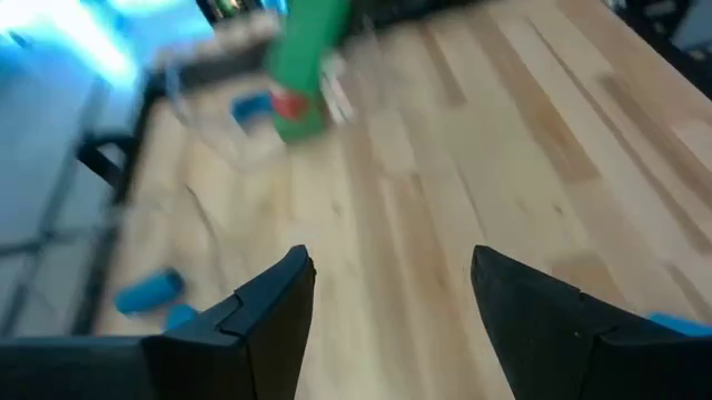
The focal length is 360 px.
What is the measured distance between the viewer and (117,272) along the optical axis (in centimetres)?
44.8

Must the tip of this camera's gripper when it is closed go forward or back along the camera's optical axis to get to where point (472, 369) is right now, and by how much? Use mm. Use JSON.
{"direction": "forward", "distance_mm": 189}

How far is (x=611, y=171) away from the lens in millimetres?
363

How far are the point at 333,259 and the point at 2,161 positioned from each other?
2980mm

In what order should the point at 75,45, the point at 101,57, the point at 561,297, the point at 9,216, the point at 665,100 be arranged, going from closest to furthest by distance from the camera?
the point at 561,297 → the point at 665,100 → the point at 9,216 → the point at 101,57 → the point at 75,45

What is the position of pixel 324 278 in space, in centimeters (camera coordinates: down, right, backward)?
(7.8, -3.7, -37.6)

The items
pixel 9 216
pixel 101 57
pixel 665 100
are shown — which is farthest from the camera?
pixel 101 57

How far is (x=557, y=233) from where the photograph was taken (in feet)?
1.123

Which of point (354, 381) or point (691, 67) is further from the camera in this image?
point (691, 67)

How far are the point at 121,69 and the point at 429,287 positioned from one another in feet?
10.215

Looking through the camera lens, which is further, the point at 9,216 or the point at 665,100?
the point at 9,216

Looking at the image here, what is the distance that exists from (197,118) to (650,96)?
2.029 ft

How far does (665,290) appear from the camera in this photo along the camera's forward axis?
11.61 inches

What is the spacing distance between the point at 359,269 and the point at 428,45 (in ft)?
1.208

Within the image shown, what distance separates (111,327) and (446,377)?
37.0cm

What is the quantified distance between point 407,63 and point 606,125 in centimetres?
27.2

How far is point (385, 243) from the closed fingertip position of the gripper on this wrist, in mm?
273

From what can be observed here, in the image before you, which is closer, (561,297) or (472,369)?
(561,297)

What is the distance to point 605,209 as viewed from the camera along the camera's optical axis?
0.343 meters

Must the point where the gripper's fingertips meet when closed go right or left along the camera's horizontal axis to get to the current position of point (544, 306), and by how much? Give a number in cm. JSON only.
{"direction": "right", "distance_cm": 2.6}

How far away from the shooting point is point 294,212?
433 mm

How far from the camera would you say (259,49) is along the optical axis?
24.43 inches

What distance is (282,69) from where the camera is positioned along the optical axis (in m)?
0.206

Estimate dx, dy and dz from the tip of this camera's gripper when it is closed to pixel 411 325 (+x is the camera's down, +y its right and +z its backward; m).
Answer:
(0.092, 0.037, -0.220)

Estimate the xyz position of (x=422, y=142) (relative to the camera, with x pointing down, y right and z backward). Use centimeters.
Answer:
(-7.5, 7.7, -44.4)

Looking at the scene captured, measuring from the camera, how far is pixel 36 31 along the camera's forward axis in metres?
3.232

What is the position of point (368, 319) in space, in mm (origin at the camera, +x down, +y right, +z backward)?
(110, 9, -342)
